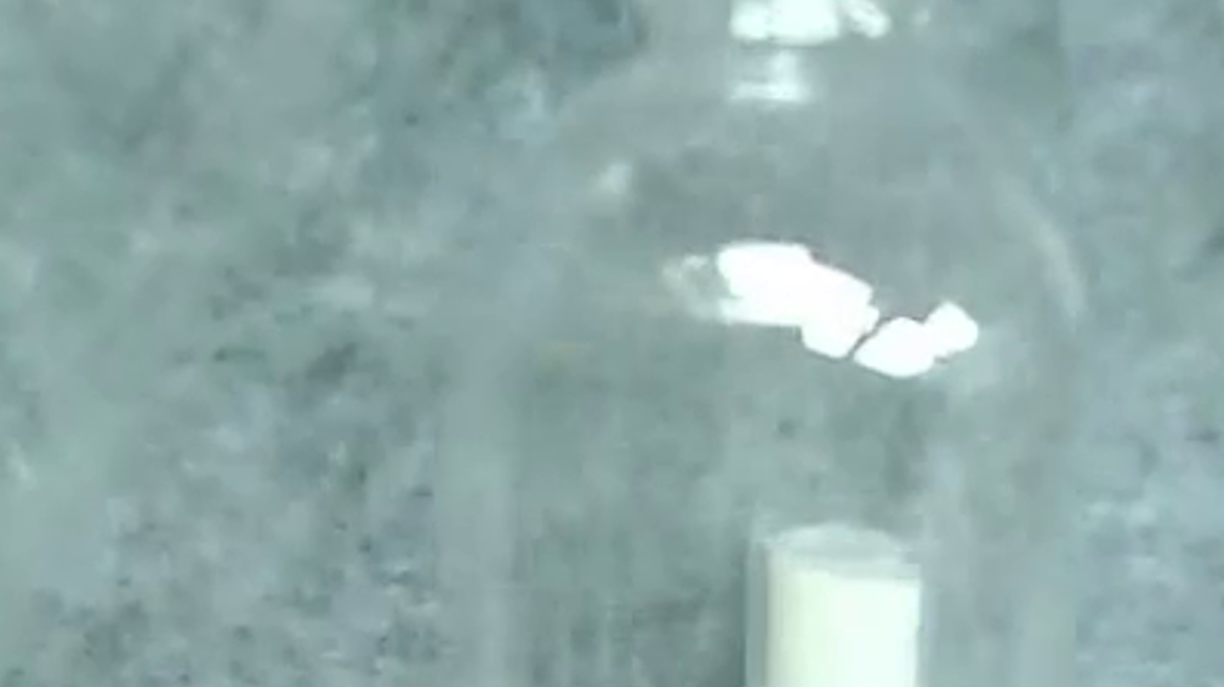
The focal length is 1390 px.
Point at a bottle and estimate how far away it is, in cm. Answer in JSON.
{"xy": [772, 321], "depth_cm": 11.1}
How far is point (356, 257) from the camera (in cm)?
11.9
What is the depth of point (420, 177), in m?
0.116
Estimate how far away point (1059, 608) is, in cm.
12.9
